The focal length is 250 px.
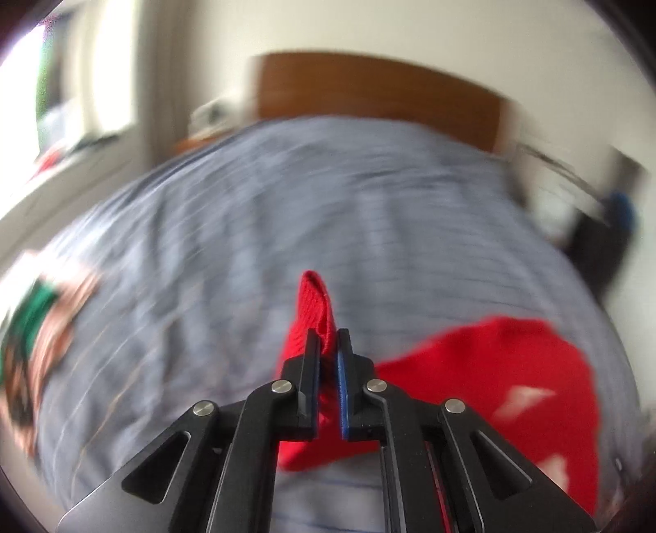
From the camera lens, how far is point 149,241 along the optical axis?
1.404ft

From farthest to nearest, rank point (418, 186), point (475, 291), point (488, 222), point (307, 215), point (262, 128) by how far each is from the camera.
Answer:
1. point (262, 128)
2. point (418, 186)
3. point (488, 222)
4. point (307, 215)
5. point (475, 291)

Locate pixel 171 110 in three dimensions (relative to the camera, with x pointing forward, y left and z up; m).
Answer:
(1.482, 1.260, 1.322)

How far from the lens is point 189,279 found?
0.374 metres

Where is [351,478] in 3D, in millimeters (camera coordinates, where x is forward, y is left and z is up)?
(191, -26, -207)

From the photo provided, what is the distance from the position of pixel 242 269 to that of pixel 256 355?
162mm

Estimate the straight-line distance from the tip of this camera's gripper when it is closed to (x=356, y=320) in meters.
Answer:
0.233

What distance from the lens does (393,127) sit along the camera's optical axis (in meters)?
1.202

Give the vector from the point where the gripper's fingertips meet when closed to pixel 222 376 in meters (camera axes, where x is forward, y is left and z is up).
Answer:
(0.139, 0.122, -0.092)

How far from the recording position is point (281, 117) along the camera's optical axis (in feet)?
4.971

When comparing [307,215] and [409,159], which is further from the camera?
[409,159]

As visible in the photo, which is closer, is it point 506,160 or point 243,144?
point 243,144

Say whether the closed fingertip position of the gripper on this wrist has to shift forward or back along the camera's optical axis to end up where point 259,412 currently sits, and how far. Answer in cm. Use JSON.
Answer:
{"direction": "back", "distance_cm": 6.7}

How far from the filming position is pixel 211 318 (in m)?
0.328

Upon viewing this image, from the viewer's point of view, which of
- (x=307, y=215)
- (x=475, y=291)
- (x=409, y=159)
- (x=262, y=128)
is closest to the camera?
(x=475, y=291)

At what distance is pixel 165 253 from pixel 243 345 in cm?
25.8

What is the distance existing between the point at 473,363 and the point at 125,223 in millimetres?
751

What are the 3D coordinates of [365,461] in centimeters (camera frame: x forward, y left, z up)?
(20.7, -4.3, -19.6)

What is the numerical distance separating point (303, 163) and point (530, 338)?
0.881 metres

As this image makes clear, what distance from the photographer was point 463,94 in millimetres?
1162

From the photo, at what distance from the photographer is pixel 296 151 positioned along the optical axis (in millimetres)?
1004

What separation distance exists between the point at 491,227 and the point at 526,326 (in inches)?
17.26

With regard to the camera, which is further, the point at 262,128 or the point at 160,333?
the point at 262,128

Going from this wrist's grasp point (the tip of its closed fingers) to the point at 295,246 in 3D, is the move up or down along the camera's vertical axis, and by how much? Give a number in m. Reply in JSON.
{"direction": "up", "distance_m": 0.083}

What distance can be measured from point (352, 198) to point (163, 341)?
57.9cm

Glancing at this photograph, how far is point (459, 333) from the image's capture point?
343 mm

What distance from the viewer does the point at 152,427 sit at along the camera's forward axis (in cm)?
19.6
